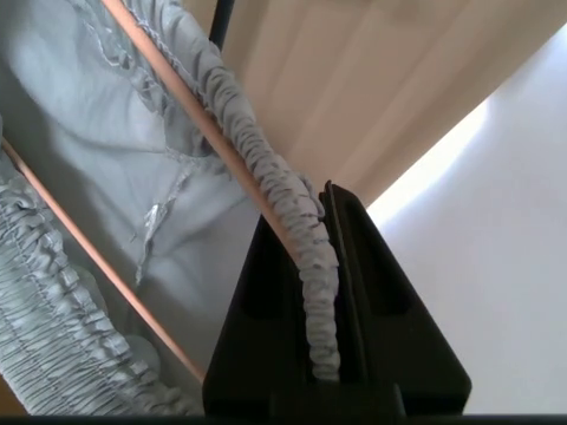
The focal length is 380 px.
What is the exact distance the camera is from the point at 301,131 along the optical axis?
1.04m

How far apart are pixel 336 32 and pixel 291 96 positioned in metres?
0.18

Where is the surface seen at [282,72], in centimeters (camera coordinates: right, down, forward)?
(-0.2, -30.9, 85.4)

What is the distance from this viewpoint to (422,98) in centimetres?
96.2

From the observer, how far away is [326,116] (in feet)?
3.27

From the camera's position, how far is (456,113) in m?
1.01

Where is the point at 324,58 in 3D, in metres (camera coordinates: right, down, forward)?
(0.088, -0.334, 0.838)

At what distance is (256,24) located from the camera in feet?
2.42

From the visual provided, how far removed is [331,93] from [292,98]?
3.73 inches

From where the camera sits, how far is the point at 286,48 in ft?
2.63

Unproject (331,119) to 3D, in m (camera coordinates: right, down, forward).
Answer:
(0.124, -0.242, 1.008)

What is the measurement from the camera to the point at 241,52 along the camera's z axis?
2.597 ft

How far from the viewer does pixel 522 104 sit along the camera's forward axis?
2.869ft

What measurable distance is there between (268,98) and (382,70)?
0.877 feet

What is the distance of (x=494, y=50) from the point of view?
838 millimetres
